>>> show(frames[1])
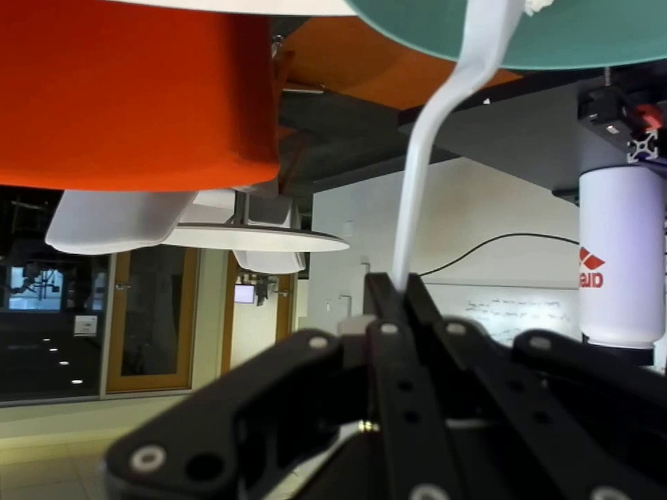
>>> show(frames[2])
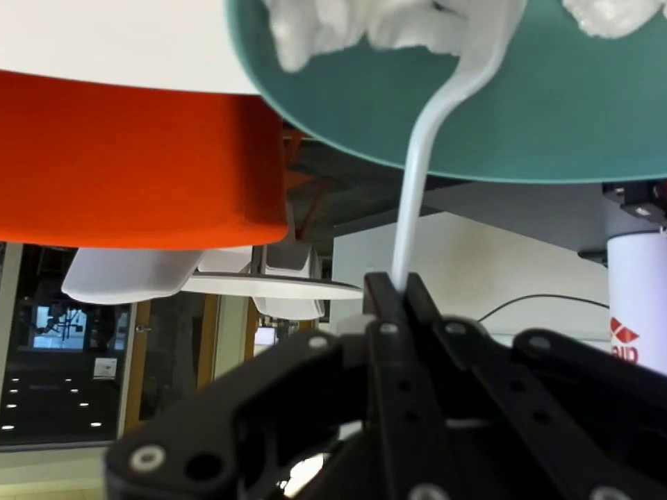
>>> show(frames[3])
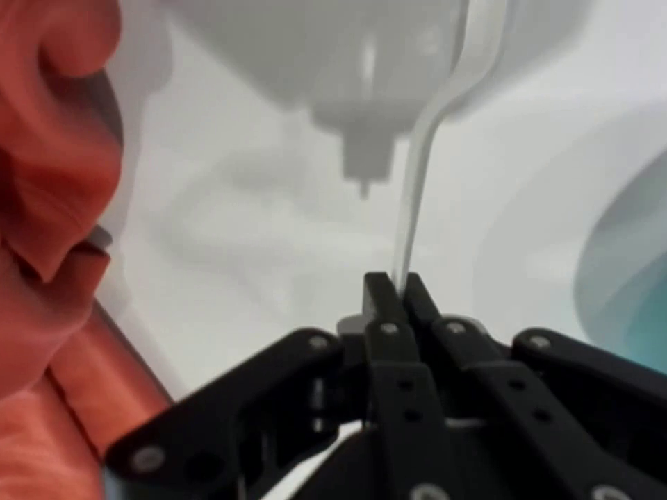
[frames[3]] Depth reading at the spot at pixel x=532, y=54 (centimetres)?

17

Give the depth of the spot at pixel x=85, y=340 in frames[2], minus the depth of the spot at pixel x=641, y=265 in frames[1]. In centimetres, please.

382

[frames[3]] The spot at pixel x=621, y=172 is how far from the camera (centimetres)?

20

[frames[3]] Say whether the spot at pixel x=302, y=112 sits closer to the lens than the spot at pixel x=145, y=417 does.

Yes

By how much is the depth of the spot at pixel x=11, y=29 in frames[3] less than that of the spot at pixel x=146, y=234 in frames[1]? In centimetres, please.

119

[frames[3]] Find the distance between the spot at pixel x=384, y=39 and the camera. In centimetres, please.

17

